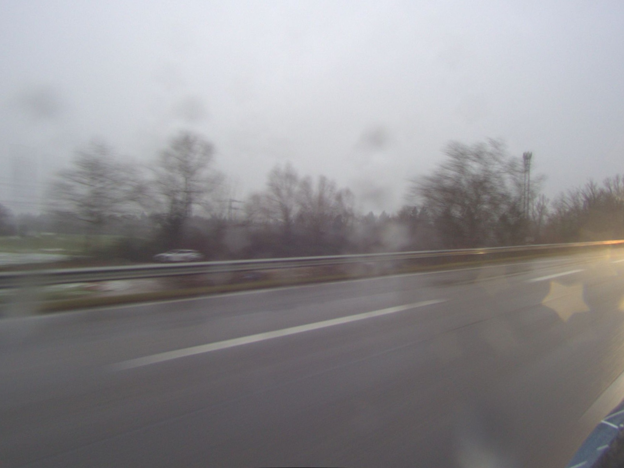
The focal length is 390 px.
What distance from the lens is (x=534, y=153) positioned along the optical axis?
3137cm

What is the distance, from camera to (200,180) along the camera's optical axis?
164 ft

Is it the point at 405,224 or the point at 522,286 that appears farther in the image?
the point at 405,224

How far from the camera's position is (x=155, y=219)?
50.0 metres

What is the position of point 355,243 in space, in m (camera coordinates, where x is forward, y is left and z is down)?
(76.18, -8.58, 1.77)

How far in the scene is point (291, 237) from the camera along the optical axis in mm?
65737

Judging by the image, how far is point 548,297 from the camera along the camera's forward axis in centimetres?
903

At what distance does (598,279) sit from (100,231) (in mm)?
45453

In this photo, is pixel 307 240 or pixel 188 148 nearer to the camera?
pixel 188 148

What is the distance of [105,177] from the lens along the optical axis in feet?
124

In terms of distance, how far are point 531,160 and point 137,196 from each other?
41336 millimetres

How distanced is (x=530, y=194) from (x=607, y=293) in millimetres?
25759

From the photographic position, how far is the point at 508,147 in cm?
2812

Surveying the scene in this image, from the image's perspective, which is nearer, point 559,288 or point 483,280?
point 559,288

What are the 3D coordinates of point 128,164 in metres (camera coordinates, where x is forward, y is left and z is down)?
(48.71, 23.40, -8.54)

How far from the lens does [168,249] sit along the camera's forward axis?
14.4 metres

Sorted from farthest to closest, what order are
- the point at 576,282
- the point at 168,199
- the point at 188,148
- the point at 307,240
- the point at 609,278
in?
the point at 307,240 → the point at 168,199 → the point at 188,148 → the point at 609,278 → the point at 576,282

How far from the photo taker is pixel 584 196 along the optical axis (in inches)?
2057

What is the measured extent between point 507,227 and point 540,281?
22.0 m

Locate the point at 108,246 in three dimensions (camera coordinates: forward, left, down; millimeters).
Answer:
(44516, 23680, 1385)

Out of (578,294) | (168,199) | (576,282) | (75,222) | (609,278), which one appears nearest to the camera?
(578,294)

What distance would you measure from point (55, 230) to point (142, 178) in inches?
647

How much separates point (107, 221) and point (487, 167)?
37.3 m
